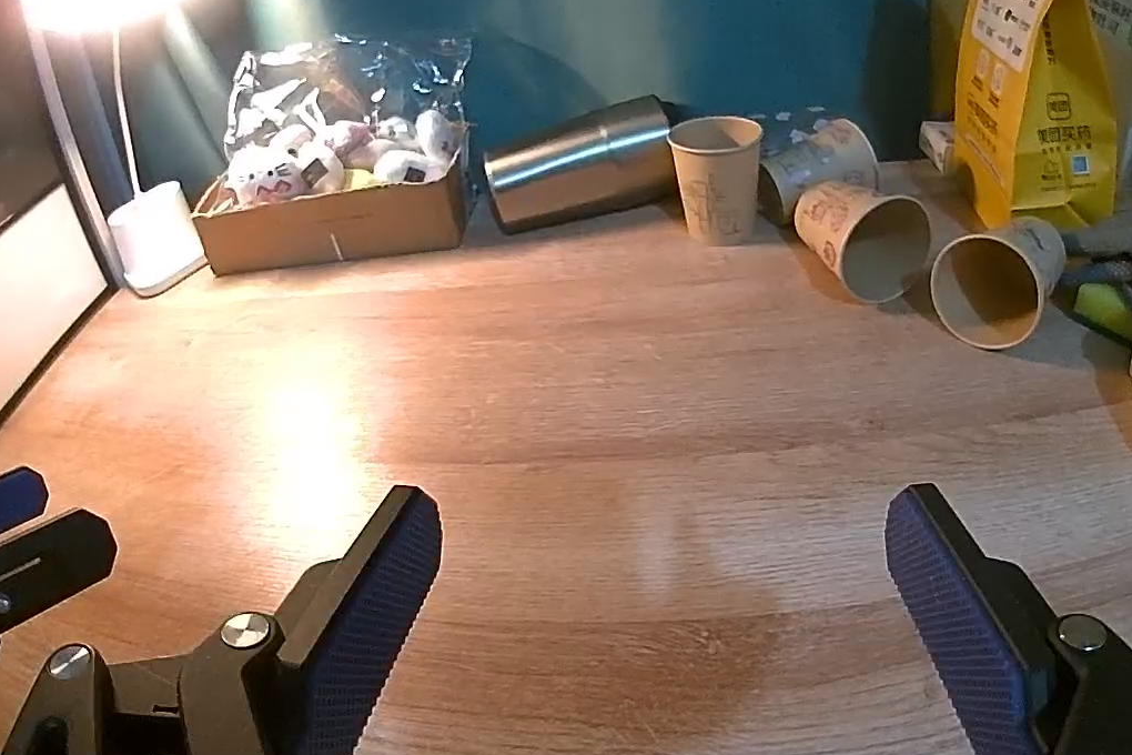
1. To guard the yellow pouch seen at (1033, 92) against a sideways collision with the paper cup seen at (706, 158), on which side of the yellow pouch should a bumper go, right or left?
left
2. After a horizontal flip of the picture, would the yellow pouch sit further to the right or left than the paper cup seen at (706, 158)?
left
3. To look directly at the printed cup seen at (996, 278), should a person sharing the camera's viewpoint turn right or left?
right
